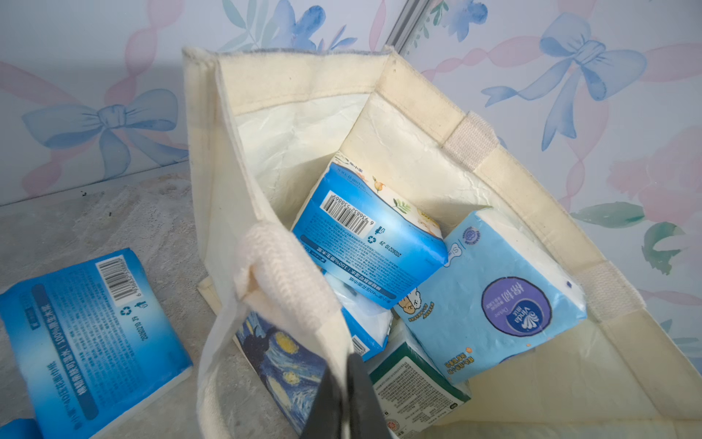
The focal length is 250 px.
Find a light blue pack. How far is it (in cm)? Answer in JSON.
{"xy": [501, 299], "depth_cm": 20.3}
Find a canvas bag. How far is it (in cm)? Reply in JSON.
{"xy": [281, 107], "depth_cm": 14.1}
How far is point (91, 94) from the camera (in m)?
0.262
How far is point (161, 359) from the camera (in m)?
0.214
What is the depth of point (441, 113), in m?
0.207
